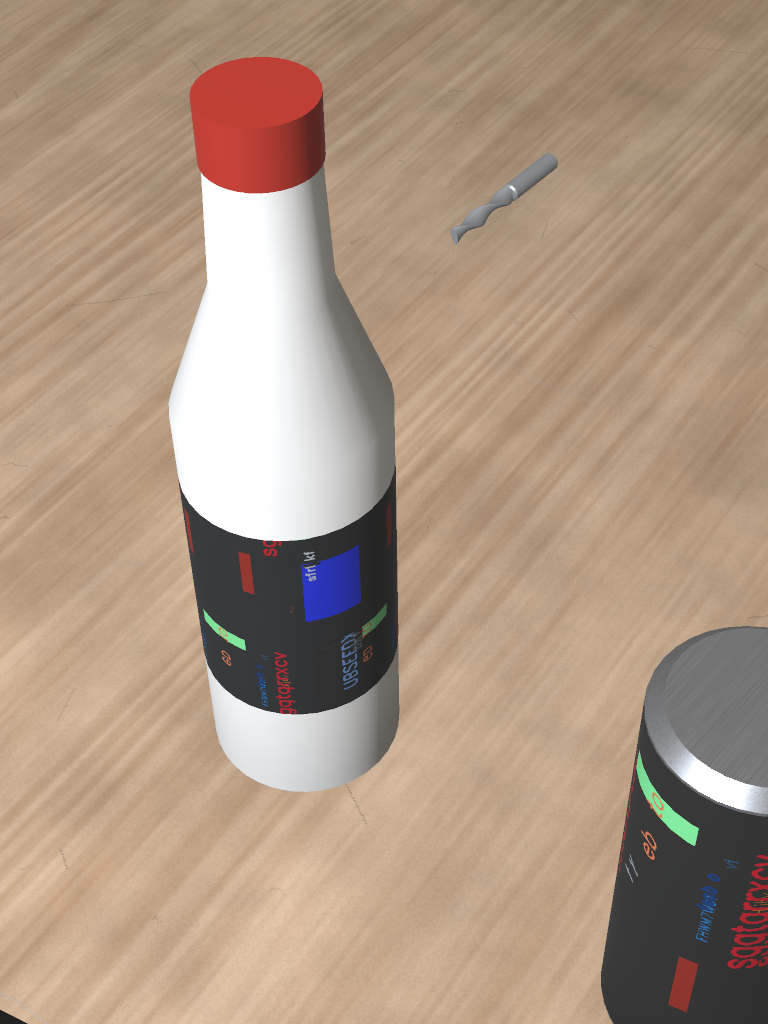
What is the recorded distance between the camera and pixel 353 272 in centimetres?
69.7

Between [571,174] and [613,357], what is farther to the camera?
[571,174]

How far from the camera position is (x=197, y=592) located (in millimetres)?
473

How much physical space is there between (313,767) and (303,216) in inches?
7.60

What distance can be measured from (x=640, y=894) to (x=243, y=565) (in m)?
0.13

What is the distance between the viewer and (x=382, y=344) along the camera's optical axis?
0.66 m

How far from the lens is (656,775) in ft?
1.21

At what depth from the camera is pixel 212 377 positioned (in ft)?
1.34

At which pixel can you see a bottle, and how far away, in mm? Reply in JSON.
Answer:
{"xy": [285, 449], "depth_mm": 411}

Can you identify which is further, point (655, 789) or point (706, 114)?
point (706, 114)

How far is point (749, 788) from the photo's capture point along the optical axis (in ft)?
1.16

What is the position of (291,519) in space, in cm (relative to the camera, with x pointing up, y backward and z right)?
(-0.2, -42.5, -2.4)

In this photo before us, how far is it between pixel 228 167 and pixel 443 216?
1.203 ft

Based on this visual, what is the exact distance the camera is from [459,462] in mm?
615

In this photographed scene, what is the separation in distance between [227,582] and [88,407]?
0.697 ft

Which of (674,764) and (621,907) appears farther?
(621,907)

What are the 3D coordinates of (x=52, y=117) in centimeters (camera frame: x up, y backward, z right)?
(18.9, -78.6, -15.9)

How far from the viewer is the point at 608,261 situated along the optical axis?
70.0 centimetres
